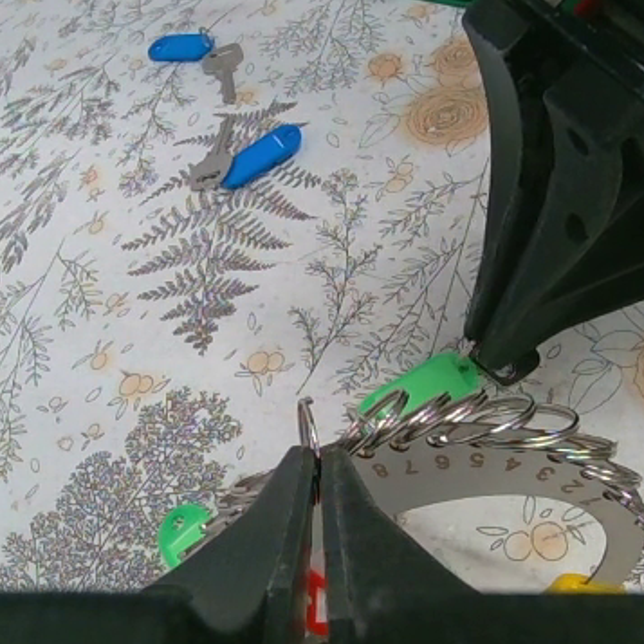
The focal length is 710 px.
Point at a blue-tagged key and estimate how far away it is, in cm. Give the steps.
Location: (278, 147)
Edges: (222, 180), (300, 132)
Span in pixels = sqrt((300 - 222)**2 + (180 - 132)**2) = 92 px
Actual span ~ 4.6 cm
Depth = focal length * actual span / span in pixels = 710 * 4.6 / 92 = 35.5 cm
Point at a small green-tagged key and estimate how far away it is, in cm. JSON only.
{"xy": [186, 516], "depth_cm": 26.0}
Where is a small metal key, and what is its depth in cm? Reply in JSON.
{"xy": [213, 166], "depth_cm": 36.1}
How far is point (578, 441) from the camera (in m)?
0.14
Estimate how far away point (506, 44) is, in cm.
16.5
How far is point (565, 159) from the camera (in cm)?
17.2
